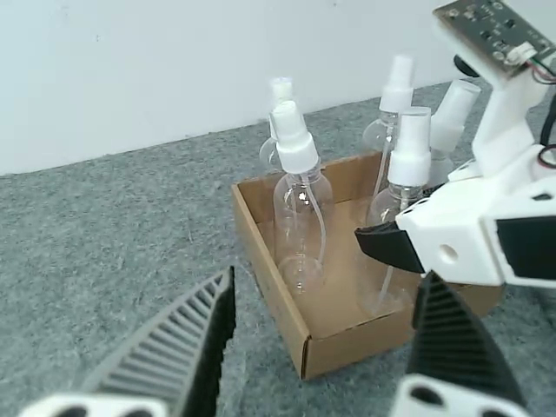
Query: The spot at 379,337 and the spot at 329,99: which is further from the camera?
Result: The spot at 329,99
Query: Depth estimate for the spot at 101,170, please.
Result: 15.2 inches
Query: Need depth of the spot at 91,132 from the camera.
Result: 17.9 inches
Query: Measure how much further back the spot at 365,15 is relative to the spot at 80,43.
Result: 3.0 inches
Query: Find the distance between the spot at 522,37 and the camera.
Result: 6.4 inches
